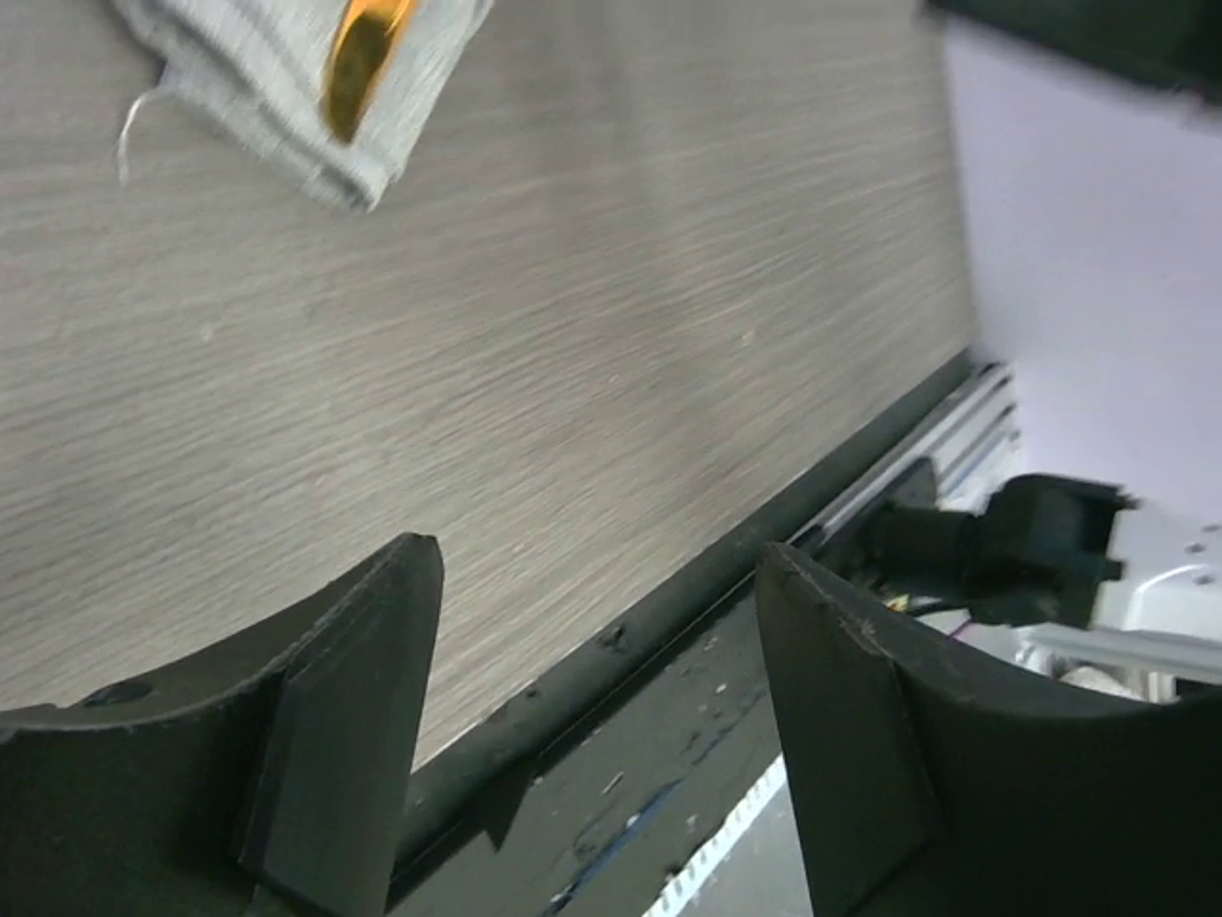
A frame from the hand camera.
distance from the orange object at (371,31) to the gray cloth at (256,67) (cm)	4.6
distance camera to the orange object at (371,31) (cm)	24.3
